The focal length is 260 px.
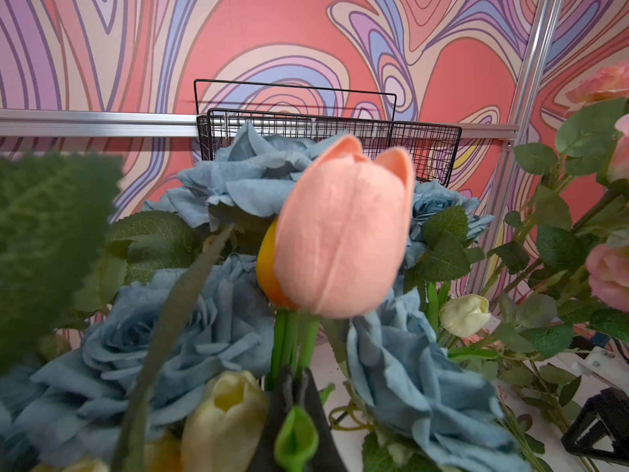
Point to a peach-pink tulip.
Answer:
(343, 236)

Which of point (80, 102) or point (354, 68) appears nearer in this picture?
point (80, 102)

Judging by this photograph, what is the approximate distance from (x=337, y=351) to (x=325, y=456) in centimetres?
4.9

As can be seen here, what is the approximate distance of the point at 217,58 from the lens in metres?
0.403

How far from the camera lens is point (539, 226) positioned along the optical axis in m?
0.255

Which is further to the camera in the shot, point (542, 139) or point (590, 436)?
point (542, 139)

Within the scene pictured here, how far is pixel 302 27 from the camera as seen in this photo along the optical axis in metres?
0.449

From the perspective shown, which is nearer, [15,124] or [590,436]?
[15,124]

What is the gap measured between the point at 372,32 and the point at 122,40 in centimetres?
42.5

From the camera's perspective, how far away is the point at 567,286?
9.47 inches

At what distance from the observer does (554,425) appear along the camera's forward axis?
1.607ft

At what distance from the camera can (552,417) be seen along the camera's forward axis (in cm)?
49.9

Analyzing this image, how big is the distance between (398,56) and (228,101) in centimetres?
35.5

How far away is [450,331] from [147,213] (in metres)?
0.272

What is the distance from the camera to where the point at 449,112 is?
0.638 m

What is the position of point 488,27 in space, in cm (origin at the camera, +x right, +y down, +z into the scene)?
(38.0, -43.0, 61.1)

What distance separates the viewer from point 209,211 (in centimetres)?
10.2

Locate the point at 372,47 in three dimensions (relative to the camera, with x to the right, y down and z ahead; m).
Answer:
(0.108, -0.340, 0.516)
